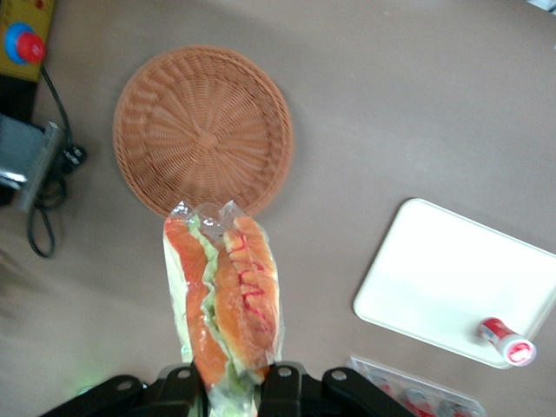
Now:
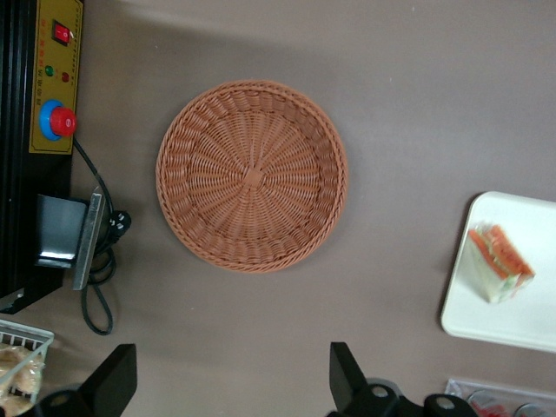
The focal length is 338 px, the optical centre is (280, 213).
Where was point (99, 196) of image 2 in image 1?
[54, 126]
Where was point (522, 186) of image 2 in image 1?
[450, 199]
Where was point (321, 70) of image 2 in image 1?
[289, 53]
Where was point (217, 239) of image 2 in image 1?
[164, 190]
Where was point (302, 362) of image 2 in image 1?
hidden
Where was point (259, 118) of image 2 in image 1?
[222, 85]
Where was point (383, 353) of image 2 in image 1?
[297, 323]
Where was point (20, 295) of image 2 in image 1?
out of view
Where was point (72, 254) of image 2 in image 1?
[22, 176]
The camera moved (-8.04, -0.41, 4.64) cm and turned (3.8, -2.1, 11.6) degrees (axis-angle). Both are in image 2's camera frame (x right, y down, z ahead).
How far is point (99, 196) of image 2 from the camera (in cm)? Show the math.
Match in image 1: (54, 126)
Lens distortion: small
Corrected for the turn = (54, 126) rotated by (-3.8, 2.1, -11.6) degrees = (63, 195)
Shift in x = 63 − 99 = -36 px
Pixels from centre = 63 − 280 = -217 px
Depth = (focal length × move right − pixels from centre × move ahead) ÷ shift = (338 × (-8.04) − (-217) × 4.64) ÷ (-36) = (-2717.52 − (-1006.88)) ÷ (-36) = -1710.64 ÷ (-36) = 47.5 cm
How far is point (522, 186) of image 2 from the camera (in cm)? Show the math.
Match in image 1: (450, 199)
Lens distortion: small
Corrected for the turn = (450, 199) rotated by (-3.8, 2.1, -11.6) degrees = (461, 186)
Shift in x = 461 − 522 = -61 px
Pixels from centre = 461 − 280 = 181 px
Depth = (focal length × move right − pixels from centre × move ahead) ÷ shift = (338 × (-8.04) − 181 × 4.64) ÷ (-61) = (-2717.52 − 839.84) ÷ (-61) = -3557.36 ÷ (-61) = 58.3 cm
